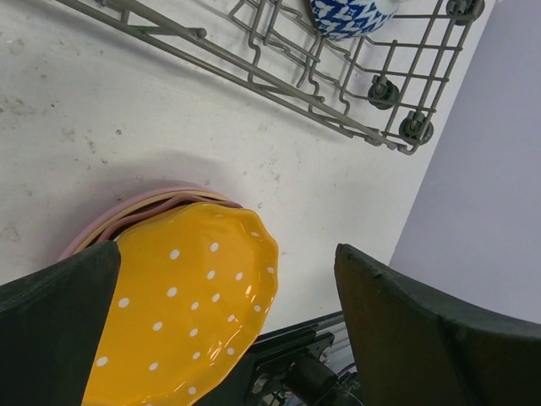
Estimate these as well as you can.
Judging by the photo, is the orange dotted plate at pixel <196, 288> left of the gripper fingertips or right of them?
left
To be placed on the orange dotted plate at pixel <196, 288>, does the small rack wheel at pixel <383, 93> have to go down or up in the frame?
down
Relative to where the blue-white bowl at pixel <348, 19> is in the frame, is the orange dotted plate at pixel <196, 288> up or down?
down
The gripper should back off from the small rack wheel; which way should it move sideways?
left
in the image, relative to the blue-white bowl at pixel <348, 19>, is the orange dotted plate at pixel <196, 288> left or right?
left
